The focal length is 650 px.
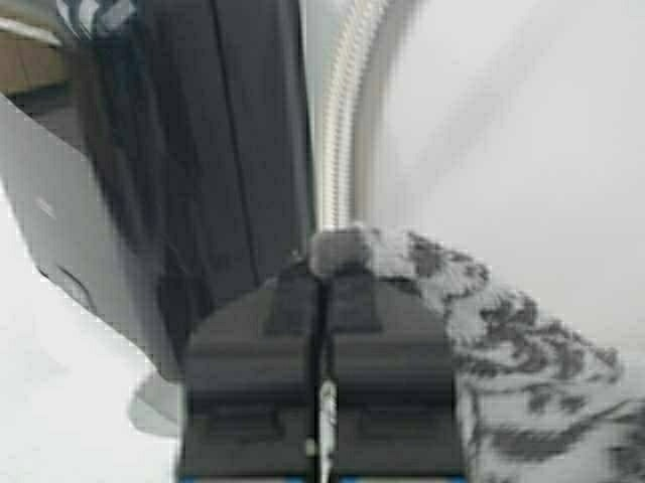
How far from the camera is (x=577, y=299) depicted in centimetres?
37.1

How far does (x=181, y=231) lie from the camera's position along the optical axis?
0.424m

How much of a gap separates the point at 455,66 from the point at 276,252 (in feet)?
0.695

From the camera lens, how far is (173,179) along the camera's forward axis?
40.5cm

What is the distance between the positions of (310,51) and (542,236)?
0.644ft

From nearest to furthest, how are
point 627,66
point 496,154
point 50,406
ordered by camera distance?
point 627,66 → point 496,154 → point 50,406

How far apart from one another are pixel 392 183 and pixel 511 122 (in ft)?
0.366

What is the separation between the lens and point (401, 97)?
0.401 metres

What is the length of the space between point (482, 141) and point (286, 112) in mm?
157

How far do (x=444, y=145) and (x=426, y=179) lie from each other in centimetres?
3.2

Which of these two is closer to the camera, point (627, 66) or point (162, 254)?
point (627, 66)

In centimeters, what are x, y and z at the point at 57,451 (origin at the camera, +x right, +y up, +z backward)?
(-26.8, -20.7, -59.9)

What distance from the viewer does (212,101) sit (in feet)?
1.325

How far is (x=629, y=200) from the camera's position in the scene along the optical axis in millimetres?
320

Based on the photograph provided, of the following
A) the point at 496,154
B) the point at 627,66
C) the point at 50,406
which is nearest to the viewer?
the point at 627,66

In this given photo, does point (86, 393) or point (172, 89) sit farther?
point (86, 393)

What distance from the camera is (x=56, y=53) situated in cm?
35.8

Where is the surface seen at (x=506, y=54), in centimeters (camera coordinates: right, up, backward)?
(8.2, 9.0, -33.4)

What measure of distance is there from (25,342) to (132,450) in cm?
22.0

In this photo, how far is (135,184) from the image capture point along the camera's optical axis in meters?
0.394

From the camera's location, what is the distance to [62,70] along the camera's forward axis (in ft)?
1.180

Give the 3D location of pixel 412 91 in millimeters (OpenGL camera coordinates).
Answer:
(39, 83, -392)
